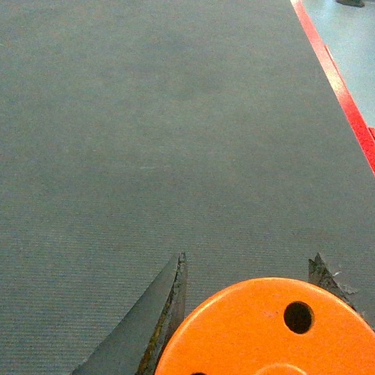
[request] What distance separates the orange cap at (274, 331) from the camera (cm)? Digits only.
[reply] 5.9
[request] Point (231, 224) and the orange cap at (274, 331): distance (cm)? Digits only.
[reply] 24.1
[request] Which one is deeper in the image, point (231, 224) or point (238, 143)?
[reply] point (238, 143)
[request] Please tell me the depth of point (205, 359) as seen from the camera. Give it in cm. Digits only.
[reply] 5.8
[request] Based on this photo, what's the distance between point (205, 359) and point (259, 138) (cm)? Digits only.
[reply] 36.3
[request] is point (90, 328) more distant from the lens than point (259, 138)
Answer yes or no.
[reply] No.
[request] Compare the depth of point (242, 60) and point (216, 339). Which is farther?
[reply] point (242, 60)
